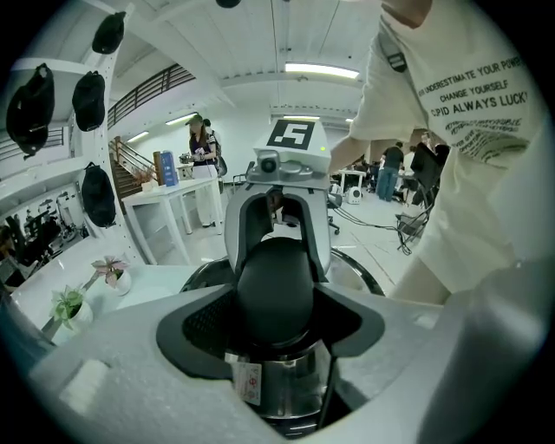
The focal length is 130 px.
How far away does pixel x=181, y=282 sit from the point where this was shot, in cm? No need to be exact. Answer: It's about 23 cm away.
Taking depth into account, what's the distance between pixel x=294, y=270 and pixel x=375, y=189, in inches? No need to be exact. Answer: Somewhere around 215 in.
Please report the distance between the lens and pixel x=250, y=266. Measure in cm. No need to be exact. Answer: About 10 cm.
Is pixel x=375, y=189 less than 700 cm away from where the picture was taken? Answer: yep
